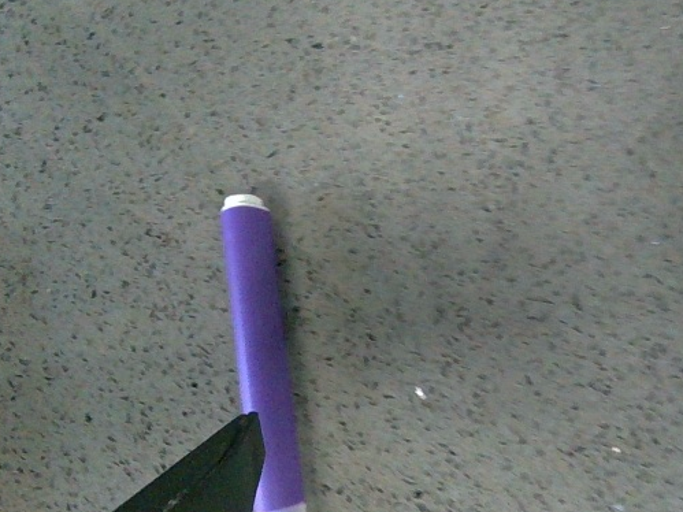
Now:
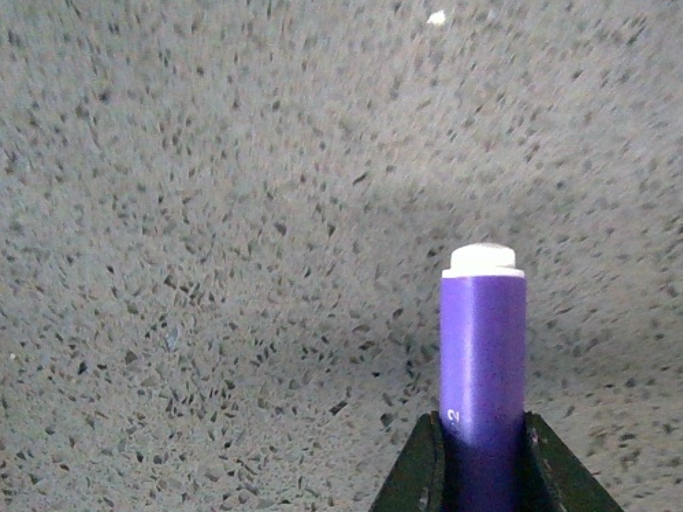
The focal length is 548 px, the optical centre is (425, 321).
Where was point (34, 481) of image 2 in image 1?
[65, 366]
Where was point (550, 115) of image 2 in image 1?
[395, 101]
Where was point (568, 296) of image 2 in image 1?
[412, 217]
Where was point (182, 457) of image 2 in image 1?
[161, 344]
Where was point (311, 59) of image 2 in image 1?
[235, 80]
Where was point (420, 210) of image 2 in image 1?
[311, 170]
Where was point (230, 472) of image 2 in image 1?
[193, 351]
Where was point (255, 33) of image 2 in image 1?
[197, 67]
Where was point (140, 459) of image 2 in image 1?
[133, 347]
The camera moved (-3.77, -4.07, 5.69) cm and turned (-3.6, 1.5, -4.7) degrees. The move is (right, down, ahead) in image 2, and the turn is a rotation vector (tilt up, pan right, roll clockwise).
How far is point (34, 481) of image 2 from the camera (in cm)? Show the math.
Match in image 1: (65, 366)
Lens distortion: small
Corrected for the turn = (65, 366) rotated by (3.6, -1.5, 4.7) degrees = (44, 301)
Parallax in y = 301 - 481 = -180 px
Pixels from centre = 301 - 321 = -20 px
Depth = (focal length × move down - pixels from centre × move ahead) / parallax = (548 × (-4.07) - (-20) × 5.69) / (-180) = (-2230.36 - (-113.8)) / (-180) = -2116.56 / (-180) = 11.8 cm
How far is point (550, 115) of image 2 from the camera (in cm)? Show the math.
Match in image 1: (395, 101)
Lens distortion: small
Corrected for the turn = (395, 101) rotated by (3.6, -1.5, 4.7) degrees = (400, 57)
Parallax in x = 400 - 550 = -150 px
Pixels from centre = 400 - 425 = -25 px
Depth = (focal length × move right - pixels from centre × move ahead) / parallax = (548 × (-3.77) - (-25) × 5.69) / (-150) = (-2065.96 - (-142.25)) / (-150) = -1923.71 / (-150) = 12.8 cm
